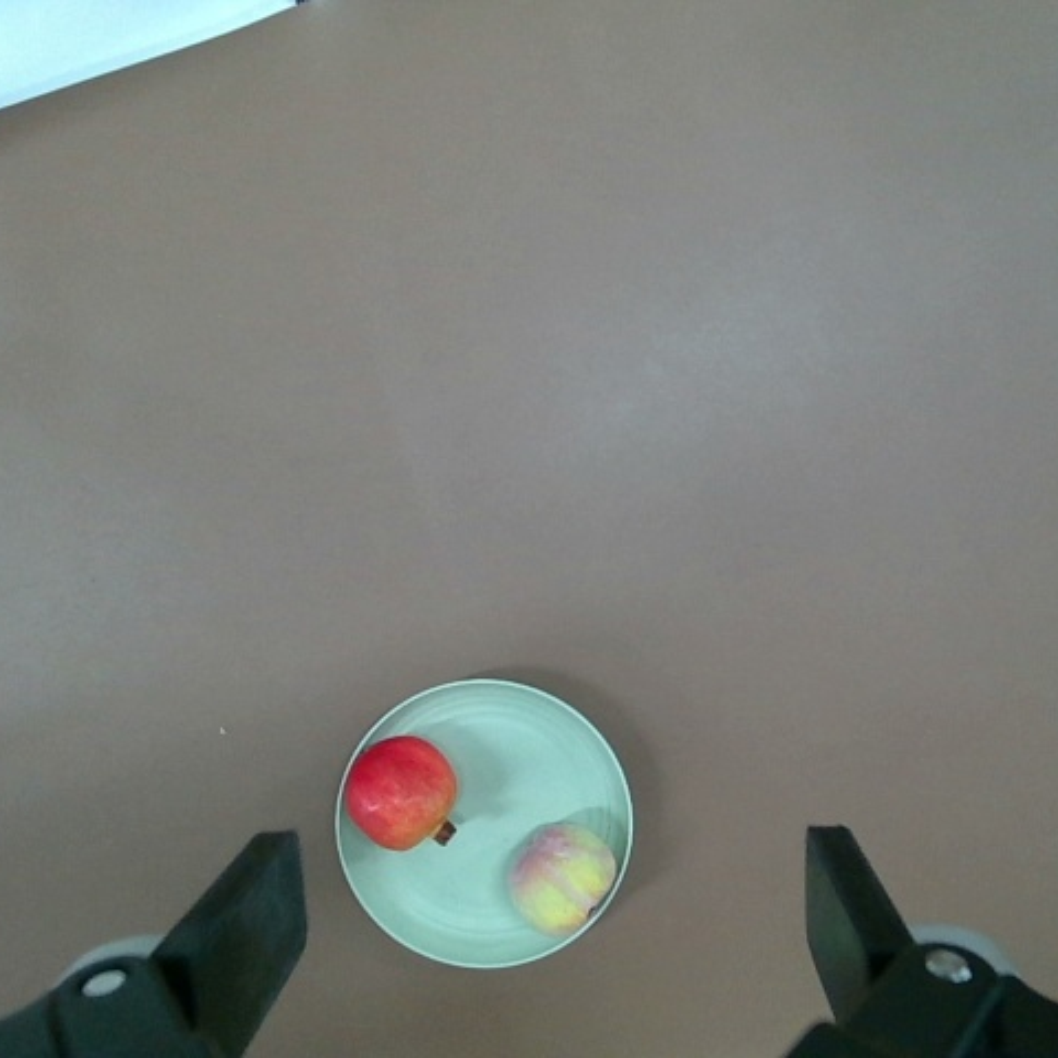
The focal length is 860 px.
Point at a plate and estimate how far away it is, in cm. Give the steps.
Pixel: (534, 765)
Opposite edges: (336, 824), (631, 824)
Span in the image = 631 - 336 = 295 px
Real span ≈ 22.4 cm
Depth = focal length × real span / span in the image = 860 × 22.4 / 295 = 65.3 cm
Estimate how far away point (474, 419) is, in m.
0.652
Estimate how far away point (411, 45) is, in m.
0.637
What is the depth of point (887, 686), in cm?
66.6
